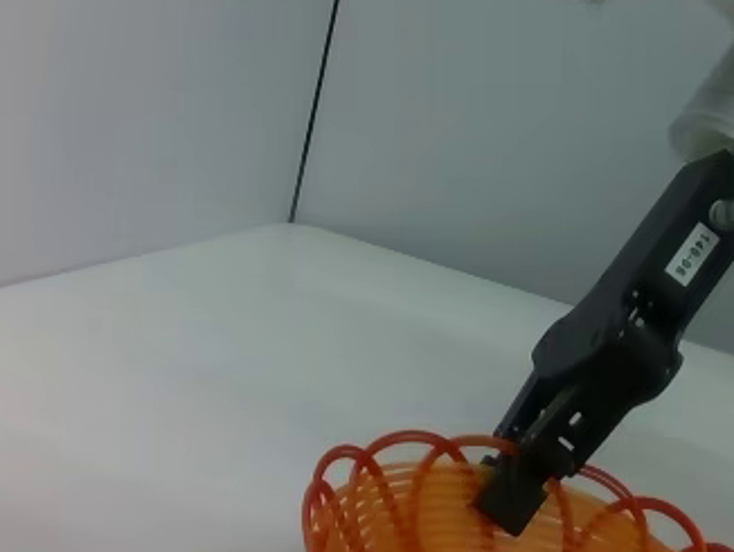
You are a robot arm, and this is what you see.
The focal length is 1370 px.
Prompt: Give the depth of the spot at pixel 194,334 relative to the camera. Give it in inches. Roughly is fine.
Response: 25 in.

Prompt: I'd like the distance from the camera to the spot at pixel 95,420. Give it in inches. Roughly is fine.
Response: 21 in.

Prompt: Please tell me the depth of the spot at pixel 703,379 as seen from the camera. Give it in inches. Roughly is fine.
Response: 29 in.

